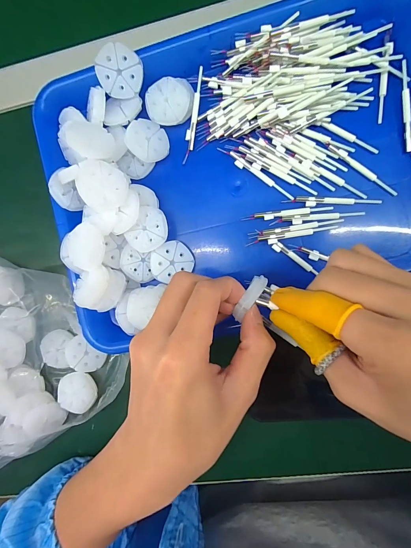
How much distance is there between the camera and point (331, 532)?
24.9 cm

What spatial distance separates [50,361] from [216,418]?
0.662 ft

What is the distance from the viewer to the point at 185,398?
0.152 meters

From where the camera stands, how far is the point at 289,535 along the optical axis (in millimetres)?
260

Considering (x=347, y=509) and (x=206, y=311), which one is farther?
(x=347, y=509)

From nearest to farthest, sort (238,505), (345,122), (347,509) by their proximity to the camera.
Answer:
(345,122) < (347,509) < (238,505)

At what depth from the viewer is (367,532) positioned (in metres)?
0.241

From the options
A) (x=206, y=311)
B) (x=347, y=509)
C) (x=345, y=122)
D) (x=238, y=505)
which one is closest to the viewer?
(x=206, y=311)

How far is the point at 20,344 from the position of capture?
28.4 cm

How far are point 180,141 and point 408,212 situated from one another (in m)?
0.207

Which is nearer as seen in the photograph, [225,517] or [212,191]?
[212,191]

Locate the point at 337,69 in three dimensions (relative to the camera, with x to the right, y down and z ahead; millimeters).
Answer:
(107, -166, 229)

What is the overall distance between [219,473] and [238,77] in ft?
1.154

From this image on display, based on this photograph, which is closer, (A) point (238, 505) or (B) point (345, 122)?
(B) point (345, 122)

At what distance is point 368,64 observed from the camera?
0.229 m

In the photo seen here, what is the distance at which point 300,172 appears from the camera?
0.796ft

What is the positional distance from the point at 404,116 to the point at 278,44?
4.64 inches

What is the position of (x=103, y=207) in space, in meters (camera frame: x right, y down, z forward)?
(-0.081, -0.053, 0.225)

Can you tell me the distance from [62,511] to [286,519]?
8.04 inches

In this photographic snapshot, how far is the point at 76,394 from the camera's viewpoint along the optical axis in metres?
0.272

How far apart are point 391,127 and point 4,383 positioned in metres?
0.427

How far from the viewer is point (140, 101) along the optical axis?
9.91 inches

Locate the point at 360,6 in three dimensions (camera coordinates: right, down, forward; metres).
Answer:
(0.124, -0.213, 0.224)
